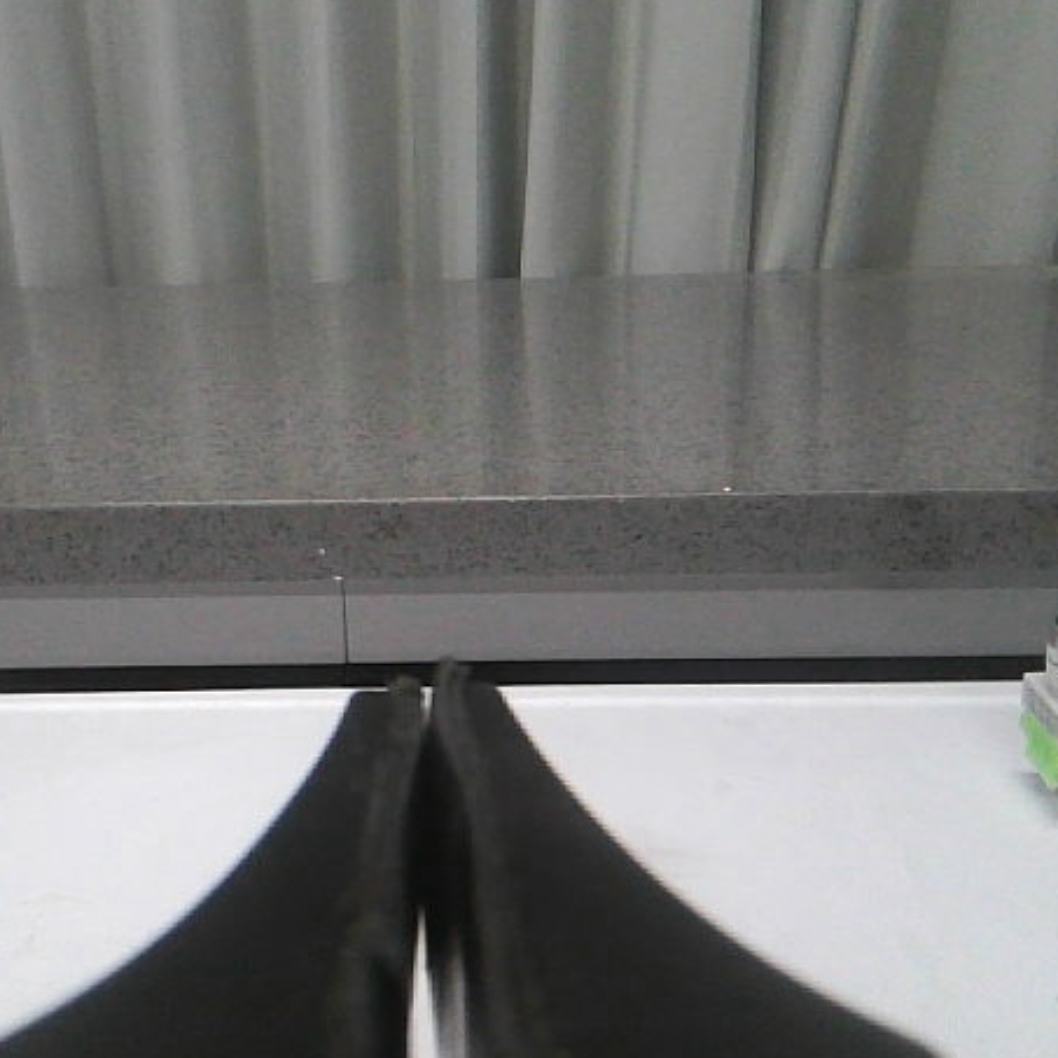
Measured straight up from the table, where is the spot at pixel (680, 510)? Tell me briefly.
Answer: It's 89 mm up.
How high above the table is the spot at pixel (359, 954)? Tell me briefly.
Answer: It's 224 mm up.
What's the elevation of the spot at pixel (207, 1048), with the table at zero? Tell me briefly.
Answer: It's 228 mm up.
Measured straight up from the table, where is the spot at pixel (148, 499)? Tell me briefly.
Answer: It's 96 mm up.
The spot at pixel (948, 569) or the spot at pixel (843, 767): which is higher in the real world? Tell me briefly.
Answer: The spot at pixel (948, 569) is higher.
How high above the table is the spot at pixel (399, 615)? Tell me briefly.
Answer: Its height is 33 mm.
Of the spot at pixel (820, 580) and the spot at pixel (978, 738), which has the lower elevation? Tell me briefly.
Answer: The spot at pixel (978, 738) is lower.
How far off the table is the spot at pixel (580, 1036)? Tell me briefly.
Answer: Its height is 227 mm.
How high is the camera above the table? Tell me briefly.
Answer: It's 273 mm up.
